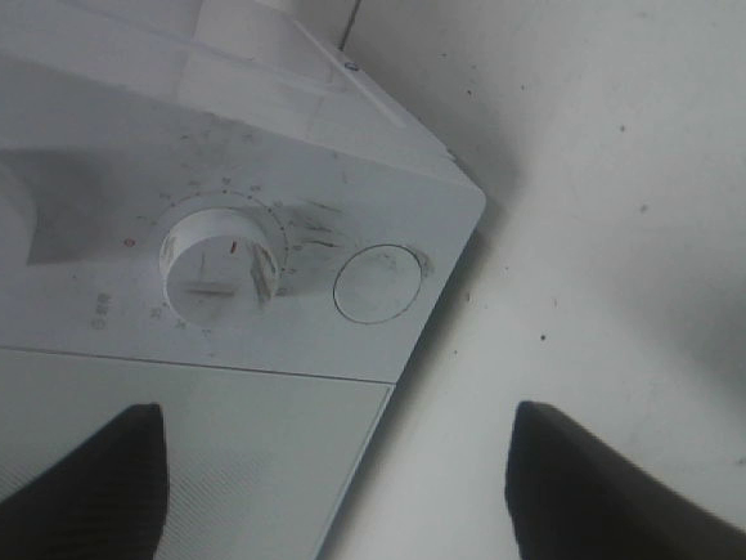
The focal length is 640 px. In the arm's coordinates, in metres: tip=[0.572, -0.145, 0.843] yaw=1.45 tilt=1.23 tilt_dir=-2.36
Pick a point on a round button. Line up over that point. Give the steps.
Round button: at (378, 282)
Going straight down, the gripper lands at: (714, 452)
Offset right in the picture ~ -0.093 m
Offset up in the picture ~ 0.062 m
Picture right, in the arm's axes = (cos(yaw), sin(yaw)) = (cos(1.45), sin(1.45)) = (0.121, 0.993)
Picture up, in the arm's axes = (-sin(yaw), cos(yaw)) = (-0.993, 0.121)
Move = offset right * picture right + offset up * picture up = -0.093 * (0.121, 0.993) + 0.062 * (-0.993, 0.121) = (-0.073, -0.085) m
Goal = tip + move = (0.572, -0.145) + (-0.073, -0.085) = (0.499, -0.230) m
Length of the move = sqrt((-0.073)**2 + (-0.085)**2) = 0.112 m
Lined up already (within 0.02 m)? 0.112 >= 0.02, so no
